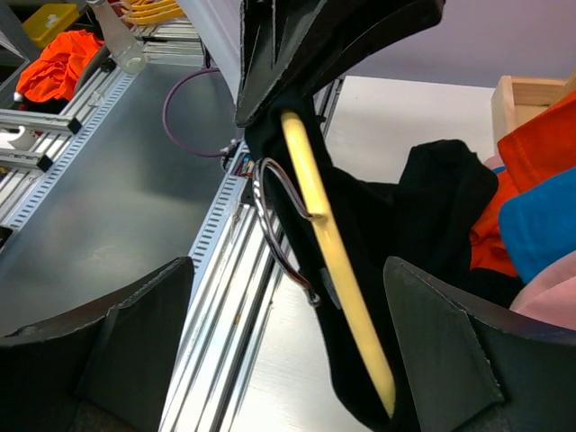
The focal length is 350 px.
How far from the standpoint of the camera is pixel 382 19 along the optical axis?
0.188 metres

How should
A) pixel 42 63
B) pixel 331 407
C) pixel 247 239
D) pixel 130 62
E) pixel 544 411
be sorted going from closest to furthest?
pixel 544 411 < pixel 331 407 < pixel 247 239 < pixel 130 62 < pixel 42 63

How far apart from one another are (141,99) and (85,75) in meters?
0.215

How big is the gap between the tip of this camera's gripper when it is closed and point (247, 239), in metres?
0.424

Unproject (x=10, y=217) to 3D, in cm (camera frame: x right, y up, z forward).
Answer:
(-52.7, 0.5, 65.3)

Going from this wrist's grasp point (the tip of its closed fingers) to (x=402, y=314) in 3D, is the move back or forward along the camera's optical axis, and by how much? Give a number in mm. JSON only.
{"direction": "back", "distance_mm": 23}

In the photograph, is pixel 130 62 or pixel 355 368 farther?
pixel 130 62

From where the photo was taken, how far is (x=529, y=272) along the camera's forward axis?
224 millimetres

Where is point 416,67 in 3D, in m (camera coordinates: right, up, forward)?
(0.264, 0.322, 0.740)

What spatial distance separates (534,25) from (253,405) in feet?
2.506

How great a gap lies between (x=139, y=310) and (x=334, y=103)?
0.684m

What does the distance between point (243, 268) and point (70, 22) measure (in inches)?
95.96

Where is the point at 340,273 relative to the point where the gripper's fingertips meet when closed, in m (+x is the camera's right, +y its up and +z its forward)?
(0.026, -0.007, 0.025)

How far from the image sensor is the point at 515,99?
25.13 inches

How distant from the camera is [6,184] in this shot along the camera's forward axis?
702 millimetres

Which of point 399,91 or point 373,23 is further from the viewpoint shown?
point 399,91

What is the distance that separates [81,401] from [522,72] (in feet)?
2.803

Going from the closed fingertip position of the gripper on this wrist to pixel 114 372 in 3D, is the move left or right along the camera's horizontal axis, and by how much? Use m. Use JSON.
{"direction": "left", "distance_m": 0.041}

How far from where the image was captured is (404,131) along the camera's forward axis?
650mm

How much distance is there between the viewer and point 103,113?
78.3cm

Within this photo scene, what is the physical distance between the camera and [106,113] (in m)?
0.783

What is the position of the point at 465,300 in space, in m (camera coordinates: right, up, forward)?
(0.048, -0.022, 0.097)

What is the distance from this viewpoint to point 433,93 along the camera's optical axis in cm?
69.6

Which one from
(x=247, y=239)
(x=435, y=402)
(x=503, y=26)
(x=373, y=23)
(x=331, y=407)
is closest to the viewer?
(x=435, y=402)

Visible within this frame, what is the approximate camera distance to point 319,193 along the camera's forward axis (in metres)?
0.180

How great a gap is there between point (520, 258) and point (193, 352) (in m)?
0.411
